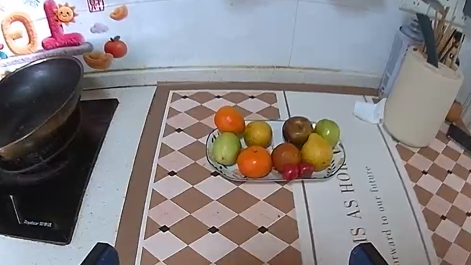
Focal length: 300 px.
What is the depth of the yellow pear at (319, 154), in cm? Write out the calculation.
Actual size ≈ 6.0 cm
Edge pixels: (305, 143), (330, 162)
Size in the image = √((330 - 305)² + (162 - 143)²) = 31 px
Depth = focal length × actual size / size in the image = 300 × 6.0 / 31 = 58.1 cm
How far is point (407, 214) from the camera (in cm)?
51.0
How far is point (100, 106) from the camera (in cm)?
70.6
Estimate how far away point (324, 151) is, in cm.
53.4
